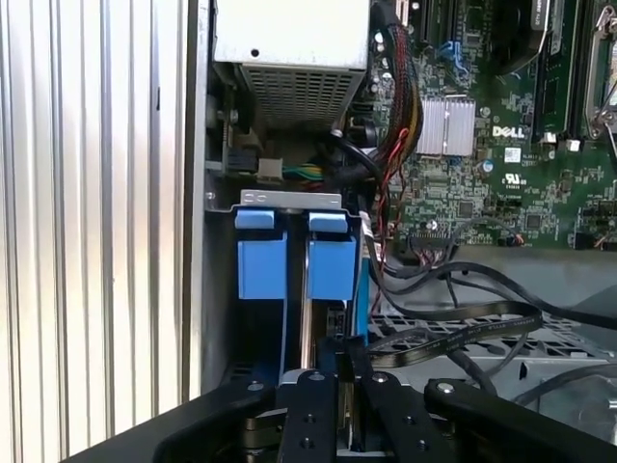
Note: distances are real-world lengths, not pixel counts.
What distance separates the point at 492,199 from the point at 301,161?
158 millimetres

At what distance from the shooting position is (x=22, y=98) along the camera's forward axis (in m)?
0.31

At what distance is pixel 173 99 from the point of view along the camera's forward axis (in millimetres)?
314

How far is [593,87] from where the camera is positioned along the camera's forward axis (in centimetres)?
30.4

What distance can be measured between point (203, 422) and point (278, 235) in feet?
0.31

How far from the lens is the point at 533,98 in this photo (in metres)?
0.30

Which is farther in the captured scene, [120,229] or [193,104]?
[120,229]

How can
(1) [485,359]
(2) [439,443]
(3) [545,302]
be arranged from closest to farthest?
1. (2) [439,443]
2. (1) [485,359]
3. (3) [545,302]

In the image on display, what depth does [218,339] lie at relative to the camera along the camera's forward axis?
0.711ft

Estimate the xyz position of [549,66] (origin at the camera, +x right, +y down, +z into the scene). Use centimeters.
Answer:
(18.6, -13.2, 29.1)

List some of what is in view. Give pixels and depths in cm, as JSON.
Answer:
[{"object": "disk", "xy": [260, 264], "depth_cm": 16.9}, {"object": "green board", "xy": [502, 183], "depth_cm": 30.9}]

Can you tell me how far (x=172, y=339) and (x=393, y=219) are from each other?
213 mm

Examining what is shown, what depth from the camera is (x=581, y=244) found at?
0.32m

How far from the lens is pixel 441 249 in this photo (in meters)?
0.31

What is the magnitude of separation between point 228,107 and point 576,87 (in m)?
0.27

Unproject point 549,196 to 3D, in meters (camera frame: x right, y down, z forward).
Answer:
(0.200, -0.033, 0.313)

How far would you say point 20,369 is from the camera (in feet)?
1.05

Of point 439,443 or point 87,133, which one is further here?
point 87,133
